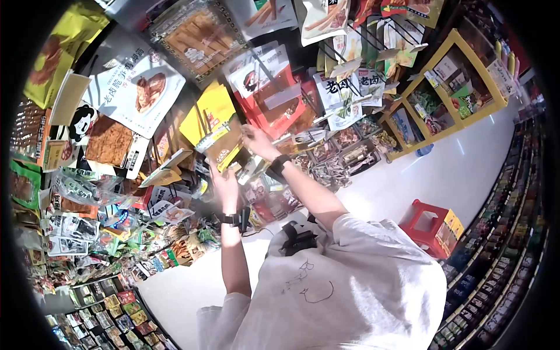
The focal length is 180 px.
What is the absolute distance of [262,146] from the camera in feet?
1.626

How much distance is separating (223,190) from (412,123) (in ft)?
3.953

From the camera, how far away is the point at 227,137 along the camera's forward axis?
1.722 feet

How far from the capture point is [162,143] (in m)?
0.471

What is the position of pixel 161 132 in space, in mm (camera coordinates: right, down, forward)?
(-378, -143, 453)

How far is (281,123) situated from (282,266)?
1.442 ft

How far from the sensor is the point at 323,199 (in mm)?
413

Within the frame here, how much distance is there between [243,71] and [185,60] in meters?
0.169

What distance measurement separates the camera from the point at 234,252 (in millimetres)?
415

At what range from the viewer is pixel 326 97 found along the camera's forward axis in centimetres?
66.6

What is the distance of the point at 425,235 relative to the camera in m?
1.154

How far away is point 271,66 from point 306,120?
1.174ft

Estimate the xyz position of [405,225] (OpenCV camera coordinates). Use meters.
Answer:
(1.002, 0.386, 1.180)

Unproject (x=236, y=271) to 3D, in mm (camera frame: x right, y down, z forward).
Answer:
(-119, 239, 406)

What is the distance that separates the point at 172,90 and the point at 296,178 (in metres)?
0.361

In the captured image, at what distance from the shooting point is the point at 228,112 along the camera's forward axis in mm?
463

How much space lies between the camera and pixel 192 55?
0.785 feet

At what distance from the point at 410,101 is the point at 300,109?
0.698 meters
